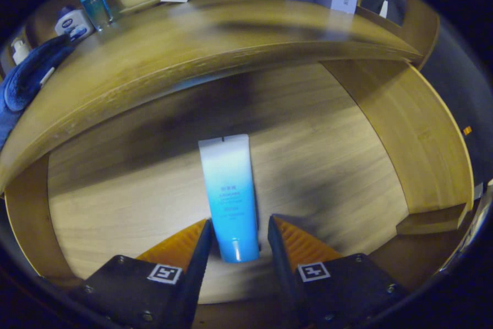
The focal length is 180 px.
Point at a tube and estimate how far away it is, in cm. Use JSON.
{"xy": [231, 224], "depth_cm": 13.8}
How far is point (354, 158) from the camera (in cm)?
17.0
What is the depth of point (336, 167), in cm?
16.8
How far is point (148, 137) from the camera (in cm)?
18.6
